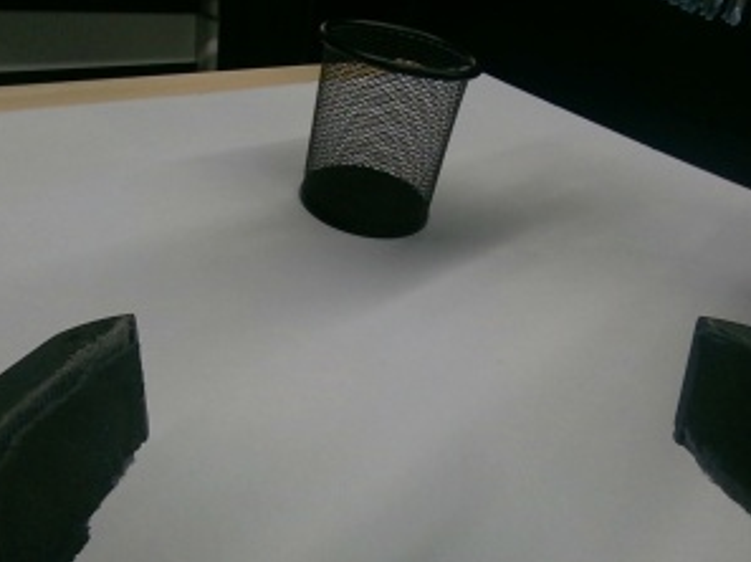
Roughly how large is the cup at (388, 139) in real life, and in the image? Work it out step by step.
True size: about 12.4 cm
Edge pixels: (376, 235), (403, 29)
Size in pixels = sqrt((403 - 376)^2 + (235 - 29)^2) = 208 px
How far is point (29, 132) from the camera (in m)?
0.336
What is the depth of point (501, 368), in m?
0.255
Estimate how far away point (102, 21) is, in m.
1.516
